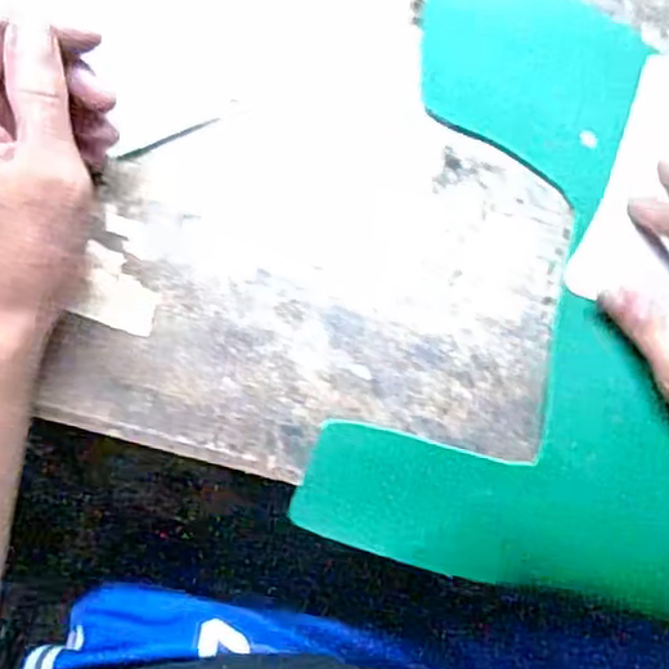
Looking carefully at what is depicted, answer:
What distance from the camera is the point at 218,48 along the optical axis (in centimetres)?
44.4

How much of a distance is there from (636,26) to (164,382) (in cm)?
31.1

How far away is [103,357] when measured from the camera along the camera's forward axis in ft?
1.354

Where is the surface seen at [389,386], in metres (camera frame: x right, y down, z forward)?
(0.029, 0.027, 0.407)

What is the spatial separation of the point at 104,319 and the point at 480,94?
0.734 feet

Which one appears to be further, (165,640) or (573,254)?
(165,640)

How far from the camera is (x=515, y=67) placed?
43.6 cm

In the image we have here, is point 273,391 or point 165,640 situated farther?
point 165,640

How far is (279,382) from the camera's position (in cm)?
40.9

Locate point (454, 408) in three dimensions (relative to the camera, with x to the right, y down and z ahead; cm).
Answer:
(6.2, 3.8, 40.6)

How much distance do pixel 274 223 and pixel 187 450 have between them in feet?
0.405

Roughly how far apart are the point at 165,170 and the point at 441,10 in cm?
16.6

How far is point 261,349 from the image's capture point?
0.413 meters

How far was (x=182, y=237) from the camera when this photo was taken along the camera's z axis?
42.5 cm

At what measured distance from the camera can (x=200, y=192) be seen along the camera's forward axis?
430 millimetres

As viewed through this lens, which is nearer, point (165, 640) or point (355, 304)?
point (355, 304)

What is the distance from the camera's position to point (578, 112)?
0.430 metres

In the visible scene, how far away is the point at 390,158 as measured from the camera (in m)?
0.430

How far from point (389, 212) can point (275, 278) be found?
0.068 meters

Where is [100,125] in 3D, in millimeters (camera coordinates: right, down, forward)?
(-104, -93, 392)
